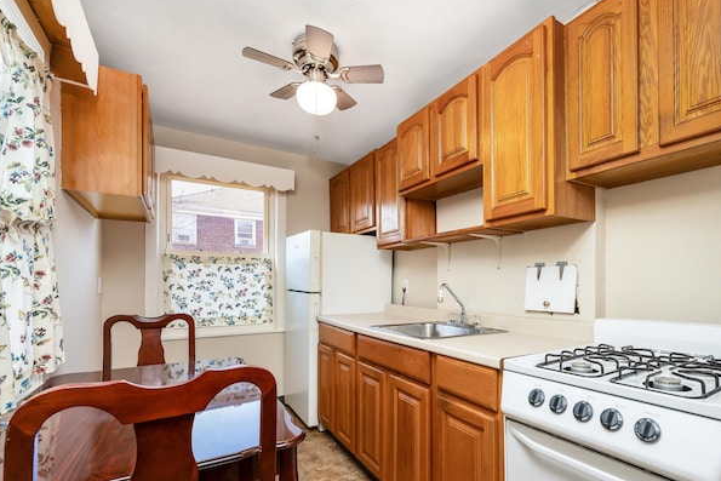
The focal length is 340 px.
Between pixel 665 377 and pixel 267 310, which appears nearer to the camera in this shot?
pixel 665 377

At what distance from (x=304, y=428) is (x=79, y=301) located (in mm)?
1822

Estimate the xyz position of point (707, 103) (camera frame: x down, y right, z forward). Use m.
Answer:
(-0.43, 1.09, 1.12)

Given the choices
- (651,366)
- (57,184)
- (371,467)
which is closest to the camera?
(651,366)

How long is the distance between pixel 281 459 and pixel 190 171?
2.58 m

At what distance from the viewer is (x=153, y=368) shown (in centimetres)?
159

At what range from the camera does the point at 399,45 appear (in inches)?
73.7

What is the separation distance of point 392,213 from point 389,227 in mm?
101

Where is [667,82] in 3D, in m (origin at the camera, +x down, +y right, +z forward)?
(-0.54, 1.05, 1.22)

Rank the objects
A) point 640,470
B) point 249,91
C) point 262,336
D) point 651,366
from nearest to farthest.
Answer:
point 640,470 → point 651,366 → point 249,91 → point 262,336

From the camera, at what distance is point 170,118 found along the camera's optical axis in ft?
8.95

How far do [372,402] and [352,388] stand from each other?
0.24 metres

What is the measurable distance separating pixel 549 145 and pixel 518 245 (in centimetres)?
68

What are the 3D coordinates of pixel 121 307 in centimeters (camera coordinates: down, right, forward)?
(52, -187, 263)

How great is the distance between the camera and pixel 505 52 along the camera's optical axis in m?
1.66

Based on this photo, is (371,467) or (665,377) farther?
(371,467)

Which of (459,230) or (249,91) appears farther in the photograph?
(249,91)

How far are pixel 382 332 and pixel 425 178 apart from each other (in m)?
0.96

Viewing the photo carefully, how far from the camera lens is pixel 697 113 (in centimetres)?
115

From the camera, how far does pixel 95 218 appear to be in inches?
91.8

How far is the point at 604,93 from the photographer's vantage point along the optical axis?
4.52 ft

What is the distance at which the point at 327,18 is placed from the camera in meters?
1.67

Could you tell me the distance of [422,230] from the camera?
2495 mm
